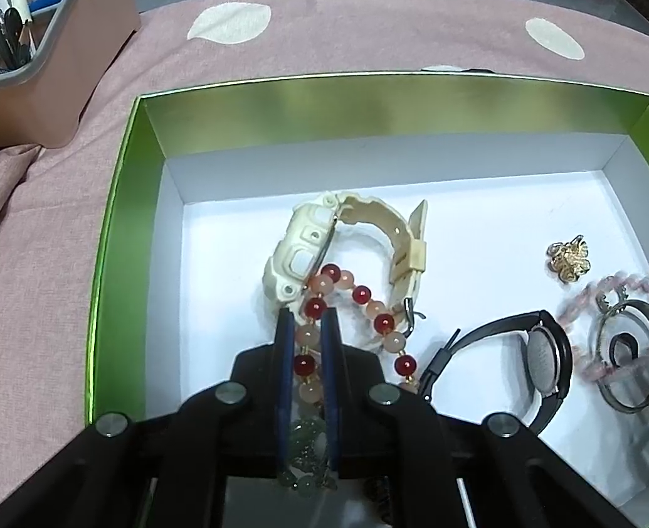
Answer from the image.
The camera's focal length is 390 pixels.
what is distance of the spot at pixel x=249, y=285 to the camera around 16.8 cm
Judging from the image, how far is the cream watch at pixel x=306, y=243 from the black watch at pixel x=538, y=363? around 10.9 cm
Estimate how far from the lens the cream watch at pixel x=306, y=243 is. around 13.5 cm
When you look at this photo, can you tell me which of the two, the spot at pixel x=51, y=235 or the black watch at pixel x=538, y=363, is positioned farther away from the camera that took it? the spot at pixel x=51, y=235
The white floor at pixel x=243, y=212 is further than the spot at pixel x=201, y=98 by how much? around 5.5 cm
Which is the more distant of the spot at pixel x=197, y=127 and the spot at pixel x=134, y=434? the spot at pixel x=197, y=127
